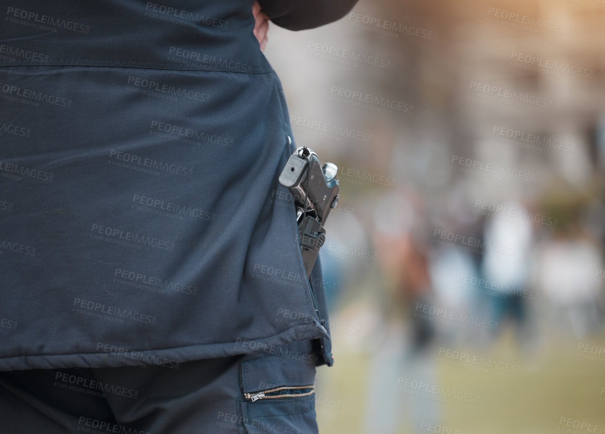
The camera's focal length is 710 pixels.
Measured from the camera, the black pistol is 86.0 centimeters away.
